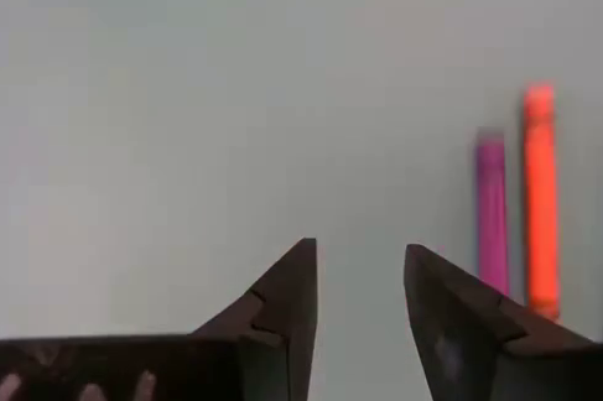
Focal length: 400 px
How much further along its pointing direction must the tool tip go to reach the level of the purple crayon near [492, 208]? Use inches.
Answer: 0.9 inches or so.
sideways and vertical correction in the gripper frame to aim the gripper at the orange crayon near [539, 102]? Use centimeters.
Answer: The sideways and vertical offset from the gripper's axis to the orange crayon near [539, 102] is 5.5 centimeters right and 3.8 centimeters up.
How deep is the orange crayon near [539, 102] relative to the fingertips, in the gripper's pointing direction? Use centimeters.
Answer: Approximately 3.2 centimeters.
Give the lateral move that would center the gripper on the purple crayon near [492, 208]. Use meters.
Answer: 0.041 meters right to line up with the purple crayon near [492, 208].
